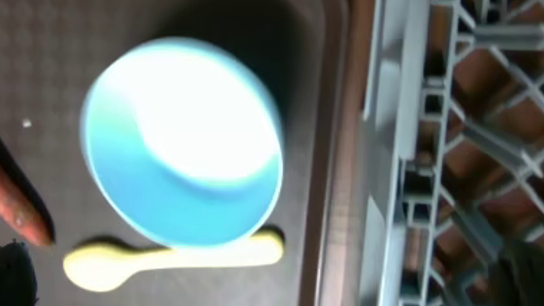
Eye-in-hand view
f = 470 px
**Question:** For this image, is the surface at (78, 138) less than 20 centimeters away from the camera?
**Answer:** no

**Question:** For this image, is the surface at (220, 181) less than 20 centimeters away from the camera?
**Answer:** no

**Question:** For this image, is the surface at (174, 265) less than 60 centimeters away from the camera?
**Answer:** yes

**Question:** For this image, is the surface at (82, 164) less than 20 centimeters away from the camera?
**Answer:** no

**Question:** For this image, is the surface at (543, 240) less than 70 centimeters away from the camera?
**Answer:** yes

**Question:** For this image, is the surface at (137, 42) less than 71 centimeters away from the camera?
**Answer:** yes

